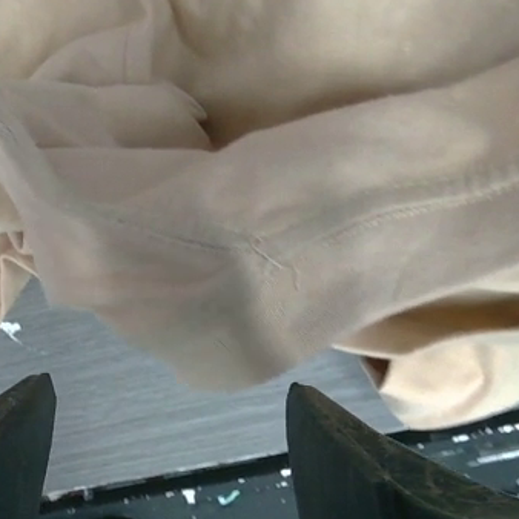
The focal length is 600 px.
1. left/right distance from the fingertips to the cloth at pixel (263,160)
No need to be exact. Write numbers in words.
Two centimetres right
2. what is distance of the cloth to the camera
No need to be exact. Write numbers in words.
Fourteen centimetres
